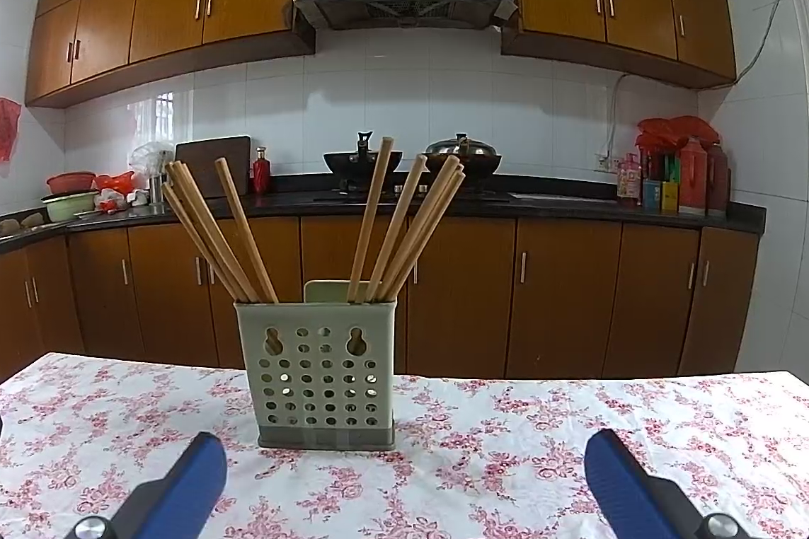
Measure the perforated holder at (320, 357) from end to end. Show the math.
Physical size ≈ 15.5 cm
Edges: (315, 281), (315, 448)
Apparent size = 448 − 281 = 167 px
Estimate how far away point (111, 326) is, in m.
1.604
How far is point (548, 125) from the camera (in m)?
1.859
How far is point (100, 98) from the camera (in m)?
1.812
